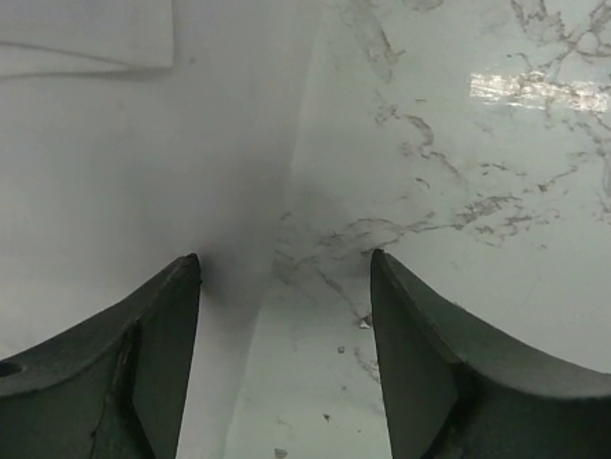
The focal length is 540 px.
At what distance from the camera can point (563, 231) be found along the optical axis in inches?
5.59

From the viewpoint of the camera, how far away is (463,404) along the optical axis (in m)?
0.071

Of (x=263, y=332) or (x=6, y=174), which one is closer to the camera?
(x=6, y=174)

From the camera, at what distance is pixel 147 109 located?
0.446 ft

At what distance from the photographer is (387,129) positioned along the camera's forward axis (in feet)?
0.435

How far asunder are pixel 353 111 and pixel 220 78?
3.3cm

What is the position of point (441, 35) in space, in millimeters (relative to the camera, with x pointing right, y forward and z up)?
(31, 120, 44)

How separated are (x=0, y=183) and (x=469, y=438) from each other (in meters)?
0.142

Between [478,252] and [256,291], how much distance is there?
65 millimetres

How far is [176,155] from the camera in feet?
0.466

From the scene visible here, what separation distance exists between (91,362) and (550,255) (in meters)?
0.119

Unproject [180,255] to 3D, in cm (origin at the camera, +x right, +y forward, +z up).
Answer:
(-3.7, 15.9, -0.7)

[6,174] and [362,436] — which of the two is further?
[362,436]

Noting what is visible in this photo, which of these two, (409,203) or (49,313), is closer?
(409,203)

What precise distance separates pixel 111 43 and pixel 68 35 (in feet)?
0.036

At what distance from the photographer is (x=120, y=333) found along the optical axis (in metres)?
0.088

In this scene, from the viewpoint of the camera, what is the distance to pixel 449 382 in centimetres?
7.6

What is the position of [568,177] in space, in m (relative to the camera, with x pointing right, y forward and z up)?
(0.065, 0.134, 0.013)

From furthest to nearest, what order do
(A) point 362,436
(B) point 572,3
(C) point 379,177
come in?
1. (A) point 362,436
2. (C) point 379,177
3. (B) point 572,3

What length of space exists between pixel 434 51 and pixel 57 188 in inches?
4.26

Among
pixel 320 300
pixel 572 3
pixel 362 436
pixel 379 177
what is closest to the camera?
pixel 572 3

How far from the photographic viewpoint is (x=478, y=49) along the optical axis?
0.395 feet

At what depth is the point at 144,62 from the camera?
130mm
